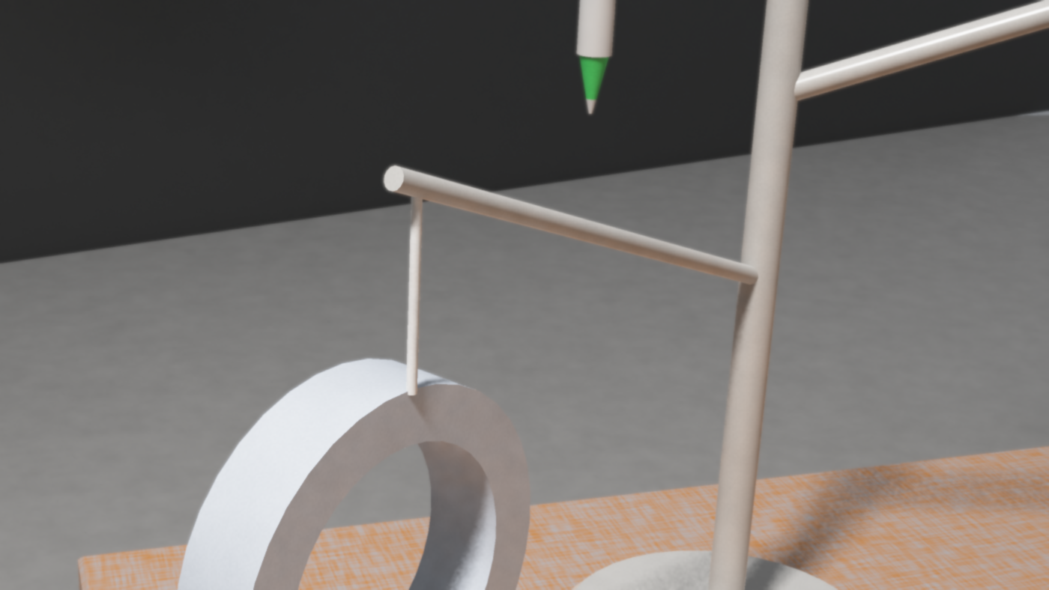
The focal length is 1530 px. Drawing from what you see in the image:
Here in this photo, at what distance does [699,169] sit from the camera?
4.46 meters

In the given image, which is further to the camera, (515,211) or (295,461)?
(515,211)

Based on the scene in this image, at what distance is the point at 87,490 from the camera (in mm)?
2349

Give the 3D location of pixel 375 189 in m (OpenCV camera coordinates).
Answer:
(-0.378, -0.266, 3.881)

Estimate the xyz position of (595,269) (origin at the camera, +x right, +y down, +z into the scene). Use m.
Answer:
(0.162, -0.057, 3.512)

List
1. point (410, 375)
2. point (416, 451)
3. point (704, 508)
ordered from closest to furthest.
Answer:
point (410, 375)
point (704, 508)
point (416, 451)

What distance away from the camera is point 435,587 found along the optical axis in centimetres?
43.3

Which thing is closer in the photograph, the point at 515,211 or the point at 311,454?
the point at 311,454

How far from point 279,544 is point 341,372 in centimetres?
5.1

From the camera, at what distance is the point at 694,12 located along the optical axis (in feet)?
14.31

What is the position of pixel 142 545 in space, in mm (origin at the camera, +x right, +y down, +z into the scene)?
(-546, 359, 2195)

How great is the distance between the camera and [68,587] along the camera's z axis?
2076 mm

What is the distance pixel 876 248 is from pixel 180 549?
10.948ft

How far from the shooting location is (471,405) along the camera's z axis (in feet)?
1.31

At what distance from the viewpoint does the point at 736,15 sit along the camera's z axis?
4464 mm

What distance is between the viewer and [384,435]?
1.226ft

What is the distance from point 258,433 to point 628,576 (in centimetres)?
24.2

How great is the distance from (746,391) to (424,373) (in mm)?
150

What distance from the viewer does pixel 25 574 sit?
2.10 m

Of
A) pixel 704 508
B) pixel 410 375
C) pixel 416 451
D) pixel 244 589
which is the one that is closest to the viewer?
pixel 244 589

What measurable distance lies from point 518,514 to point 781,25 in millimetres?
170

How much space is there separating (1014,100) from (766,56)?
5227 millimetres
